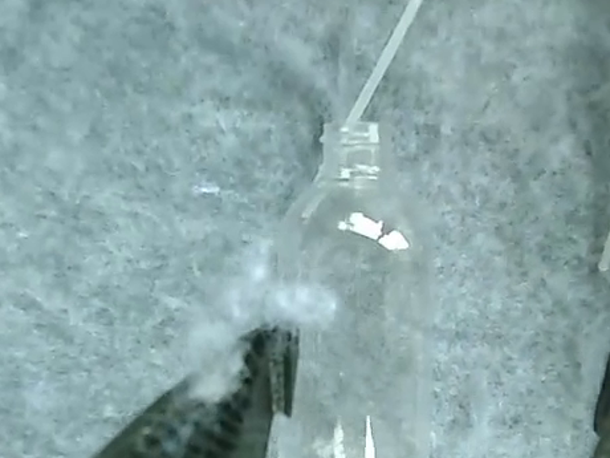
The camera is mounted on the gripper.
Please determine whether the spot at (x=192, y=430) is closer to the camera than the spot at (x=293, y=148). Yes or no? Yes.
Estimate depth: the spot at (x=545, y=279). 18.4 centimeters.
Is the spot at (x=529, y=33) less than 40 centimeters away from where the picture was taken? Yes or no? Yes.
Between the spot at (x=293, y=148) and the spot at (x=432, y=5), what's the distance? 5.9 centimeters.
